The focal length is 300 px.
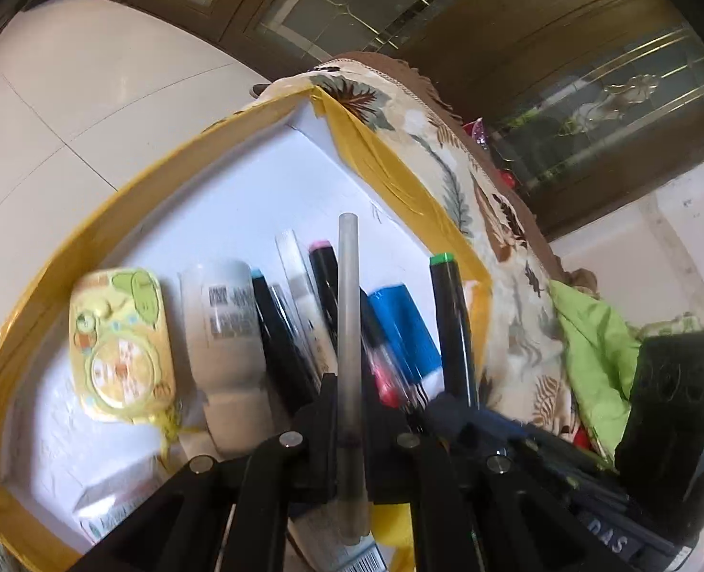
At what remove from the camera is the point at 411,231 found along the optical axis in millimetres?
252

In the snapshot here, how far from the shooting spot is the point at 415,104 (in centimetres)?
43.9

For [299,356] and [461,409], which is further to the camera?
[299,356]

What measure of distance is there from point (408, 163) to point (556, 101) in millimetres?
926

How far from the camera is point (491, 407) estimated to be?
26.8 centimetres

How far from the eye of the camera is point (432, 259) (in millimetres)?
137

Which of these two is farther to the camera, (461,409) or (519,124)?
(519,124)

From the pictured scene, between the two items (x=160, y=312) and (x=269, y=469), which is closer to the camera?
(x=269, y=469)

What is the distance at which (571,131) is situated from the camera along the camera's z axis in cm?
74.9

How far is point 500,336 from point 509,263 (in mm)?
131

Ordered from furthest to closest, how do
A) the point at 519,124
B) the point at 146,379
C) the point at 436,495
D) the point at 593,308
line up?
1. the point at 519,124
2. the point at 593,308
3. the point at 146,379
4. the point at 436,495

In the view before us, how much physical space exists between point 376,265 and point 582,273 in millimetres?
719

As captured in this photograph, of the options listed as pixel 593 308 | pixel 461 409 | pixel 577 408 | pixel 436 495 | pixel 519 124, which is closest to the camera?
pixel 436 495

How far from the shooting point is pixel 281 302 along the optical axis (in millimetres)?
159

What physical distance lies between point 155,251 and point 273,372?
0.09 meters

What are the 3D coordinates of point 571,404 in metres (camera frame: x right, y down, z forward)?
(0.417, 0.217, 0.408)

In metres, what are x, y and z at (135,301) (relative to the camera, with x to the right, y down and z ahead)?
(-0.087, 0.005, 0.096)

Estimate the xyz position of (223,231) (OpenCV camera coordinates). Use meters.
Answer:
(-0.071, -0.031, 0.150)

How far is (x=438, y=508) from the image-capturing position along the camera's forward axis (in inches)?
2.02

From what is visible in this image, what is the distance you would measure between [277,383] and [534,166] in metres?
1.21

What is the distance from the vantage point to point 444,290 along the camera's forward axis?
0.13 meters

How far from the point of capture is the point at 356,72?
0.40 meters

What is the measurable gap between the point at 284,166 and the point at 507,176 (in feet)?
2.27
